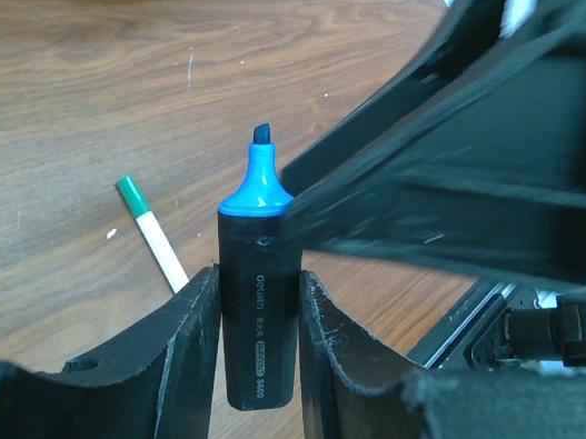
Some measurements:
the spot at (x=261, y=92) distance from the black highlighter pen at (x=257, y=336):
315 mm
depth reading for the black highlighter pen at (x=257, y=336):
142 mm
the spot at (x=414, y=133) camera range:
109 mm
camera range to the spot at (x=266, y=340):
143 mm
real distance the spot at (x=430, y=282) to the spot at (x=339, y=337):
444 mm
the spot at (x=266, y=340) to the spot at (x=369, y=252) straight line:
49 mm
